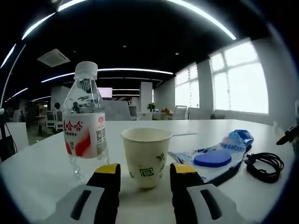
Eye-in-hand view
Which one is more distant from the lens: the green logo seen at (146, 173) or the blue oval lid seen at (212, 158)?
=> The blue oval lid.
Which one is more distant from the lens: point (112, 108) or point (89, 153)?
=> Point (112, 108).
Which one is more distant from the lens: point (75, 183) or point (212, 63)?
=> Point (212, 63).
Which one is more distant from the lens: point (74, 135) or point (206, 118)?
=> Point (206, 118).
